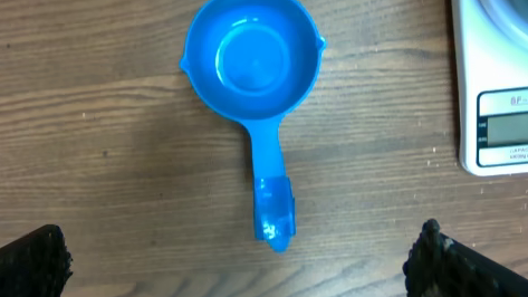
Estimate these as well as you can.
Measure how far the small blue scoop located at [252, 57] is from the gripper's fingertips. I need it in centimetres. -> 19.4 centimetres
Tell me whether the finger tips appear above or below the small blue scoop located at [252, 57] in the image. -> below
